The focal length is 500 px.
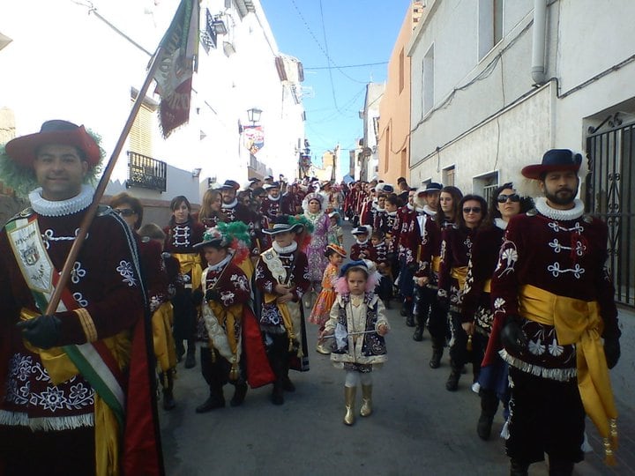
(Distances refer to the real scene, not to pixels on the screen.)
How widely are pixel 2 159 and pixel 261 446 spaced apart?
269cm

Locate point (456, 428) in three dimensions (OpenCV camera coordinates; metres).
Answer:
(1.14, 1.57, 4.13)

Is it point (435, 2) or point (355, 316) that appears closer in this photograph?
point (355, 316)

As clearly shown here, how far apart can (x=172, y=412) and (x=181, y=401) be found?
0.80 ft

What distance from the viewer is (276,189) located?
1242cm

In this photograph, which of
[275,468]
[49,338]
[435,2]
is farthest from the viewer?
[435,2]

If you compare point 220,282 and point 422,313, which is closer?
point 220,282

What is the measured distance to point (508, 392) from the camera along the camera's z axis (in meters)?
3.35

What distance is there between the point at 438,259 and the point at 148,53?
8.85 m

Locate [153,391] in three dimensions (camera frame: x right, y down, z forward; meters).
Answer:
(-0.79, 0.74, 2.42)

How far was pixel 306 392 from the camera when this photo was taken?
4945 millimetres

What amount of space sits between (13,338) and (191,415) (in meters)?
2.46

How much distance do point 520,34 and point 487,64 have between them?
60.3 inches

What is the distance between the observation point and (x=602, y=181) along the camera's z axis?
5184 mm

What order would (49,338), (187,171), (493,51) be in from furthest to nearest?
(187,171), (493,51), (49,338)

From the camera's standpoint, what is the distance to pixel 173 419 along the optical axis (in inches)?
173

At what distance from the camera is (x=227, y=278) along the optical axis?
14.8ft

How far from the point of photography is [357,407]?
458 cm

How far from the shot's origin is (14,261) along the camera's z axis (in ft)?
7.47

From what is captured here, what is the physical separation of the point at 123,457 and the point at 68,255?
96 centimetres

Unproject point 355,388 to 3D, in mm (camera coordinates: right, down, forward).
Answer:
(328, 1284, 4293)

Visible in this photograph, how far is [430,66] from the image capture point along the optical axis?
13883mm

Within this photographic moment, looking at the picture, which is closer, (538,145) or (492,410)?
(492,410)
